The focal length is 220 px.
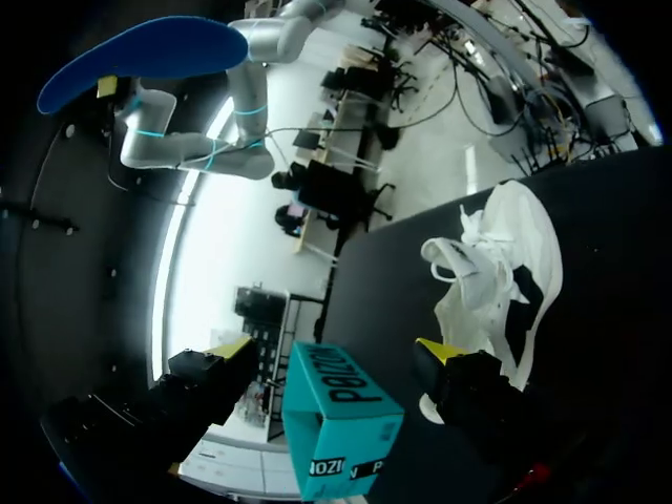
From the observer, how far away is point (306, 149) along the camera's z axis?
318.8 centimetres

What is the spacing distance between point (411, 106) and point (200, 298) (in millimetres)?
3902

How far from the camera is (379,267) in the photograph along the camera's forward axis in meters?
0.59

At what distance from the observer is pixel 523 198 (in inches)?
6.99

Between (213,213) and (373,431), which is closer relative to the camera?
(373,431)

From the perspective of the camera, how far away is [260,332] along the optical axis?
259.2 centimetres

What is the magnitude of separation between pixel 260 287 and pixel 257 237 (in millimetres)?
706

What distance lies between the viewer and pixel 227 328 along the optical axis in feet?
9.28

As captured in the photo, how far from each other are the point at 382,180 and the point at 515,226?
2628 mm

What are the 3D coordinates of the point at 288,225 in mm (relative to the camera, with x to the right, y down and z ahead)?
(-672, -449, 3009)

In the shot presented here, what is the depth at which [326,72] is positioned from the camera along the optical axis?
11.309 feet

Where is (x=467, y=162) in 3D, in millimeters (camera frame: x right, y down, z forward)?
(918, -669, 1254)

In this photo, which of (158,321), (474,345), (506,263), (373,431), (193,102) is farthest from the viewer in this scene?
(193,102)

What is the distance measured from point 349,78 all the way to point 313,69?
1.66m

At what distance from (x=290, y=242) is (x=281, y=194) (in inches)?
28.91

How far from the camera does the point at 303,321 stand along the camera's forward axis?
3.14 m

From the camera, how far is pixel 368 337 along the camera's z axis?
54.7 cm

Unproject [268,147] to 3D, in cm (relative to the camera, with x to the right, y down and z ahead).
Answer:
(-109.0, -175.5, 311.1)

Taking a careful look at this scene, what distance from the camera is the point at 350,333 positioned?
657 millimetres

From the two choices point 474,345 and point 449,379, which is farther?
point 474,345

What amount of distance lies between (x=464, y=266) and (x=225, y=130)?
157.40 inches

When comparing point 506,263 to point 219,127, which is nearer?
point 506,263

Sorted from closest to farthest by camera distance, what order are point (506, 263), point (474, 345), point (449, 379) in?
point (449, 379) < point (506, 263) < point (474, 345)
